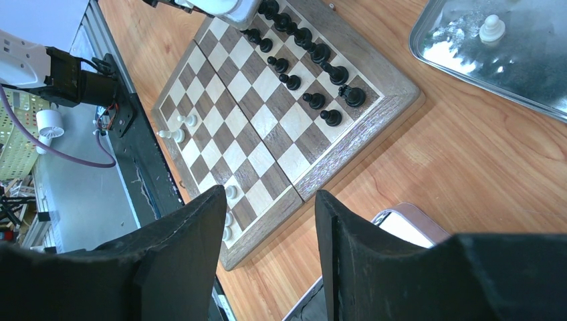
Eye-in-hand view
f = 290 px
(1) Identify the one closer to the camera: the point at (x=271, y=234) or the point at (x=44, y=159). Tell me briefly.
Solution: Looks like the point at (x=271, y=234).
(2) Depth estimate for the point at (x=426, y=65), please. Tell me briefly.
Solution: About 24.8 centimeters.
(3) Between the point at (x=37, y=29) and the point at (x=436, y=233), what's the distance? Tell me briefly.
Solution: It comes to 93.9 centimeters.
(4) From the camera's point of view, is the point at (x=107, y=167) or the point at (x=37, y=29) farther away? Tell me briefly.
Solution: It would be the point at (x=37, y=29).
